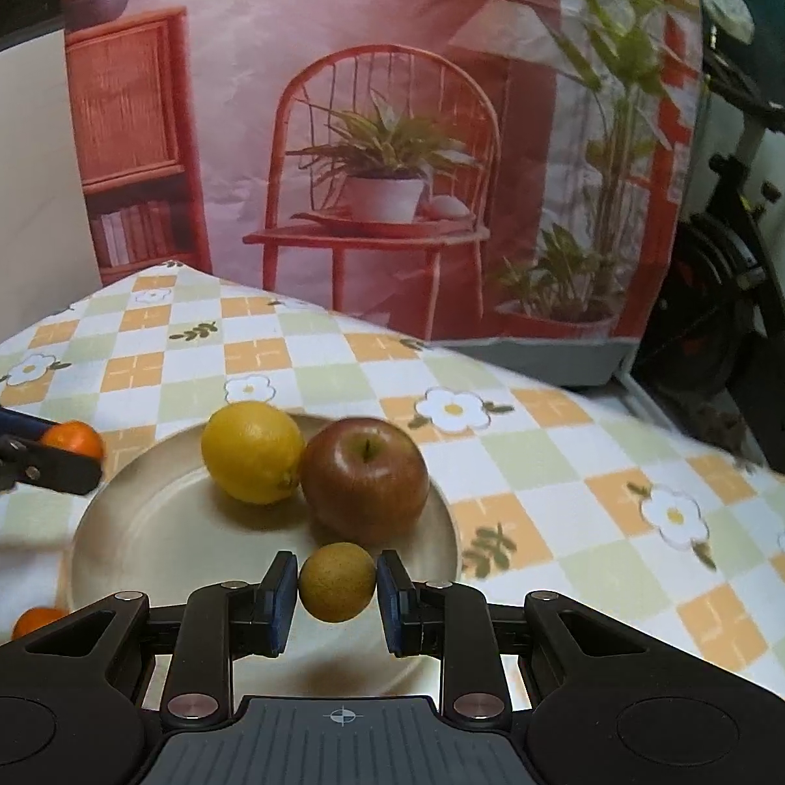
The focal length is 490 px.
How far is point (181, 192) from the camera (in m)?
0.707
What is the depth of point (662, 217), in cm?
82.6
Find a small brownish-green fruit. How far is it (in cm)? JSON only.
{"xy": [337, 581], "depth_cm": 13.1}
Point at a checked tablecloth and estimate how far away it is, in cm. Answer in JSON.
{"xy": [588, 516], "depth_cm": 27.2}
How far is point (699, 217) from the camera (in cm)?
82.7
